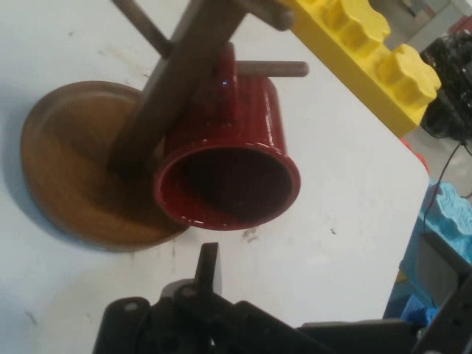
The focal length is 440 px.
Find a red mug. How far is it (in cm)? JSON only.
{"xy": [226, 176], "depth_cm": 36.5}
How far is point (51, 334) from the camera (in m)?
0.279
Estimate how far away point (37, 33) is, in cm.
38.7
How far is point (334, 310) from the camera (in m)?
0.411
